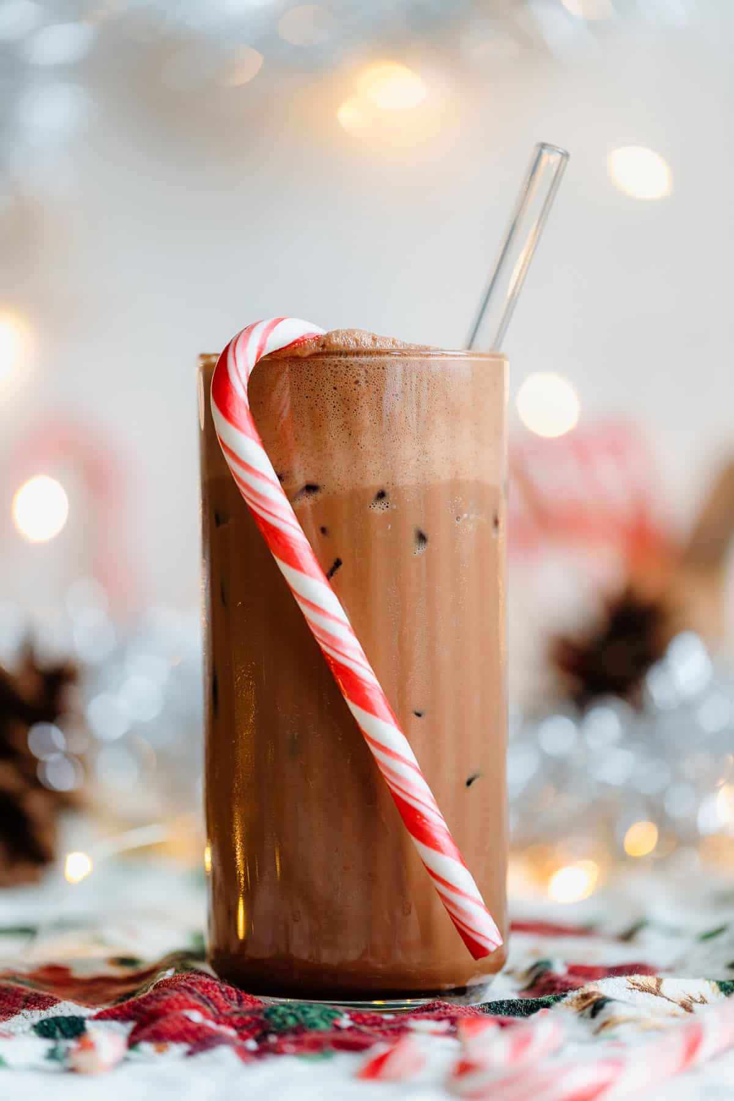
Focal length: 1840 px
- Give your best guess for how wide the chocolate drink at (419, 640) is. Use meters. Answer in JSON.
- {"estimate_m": 0.062}
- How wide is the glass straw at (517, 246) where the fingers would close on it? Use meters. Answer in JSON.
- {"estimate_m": 0.007}
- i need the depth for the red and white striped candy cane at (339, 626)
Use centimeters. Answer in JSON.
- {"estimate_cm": 37.6}
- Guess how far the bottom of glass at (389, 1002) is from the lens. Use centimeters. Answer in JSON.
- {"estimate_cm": 38.9}
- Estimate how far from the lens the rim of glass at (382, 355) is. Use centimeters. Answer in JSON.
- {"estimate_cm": 38.4}
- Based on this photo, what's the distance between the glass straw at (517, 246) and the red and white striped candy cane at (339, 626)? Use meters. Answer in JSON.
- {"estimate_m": 0.103}
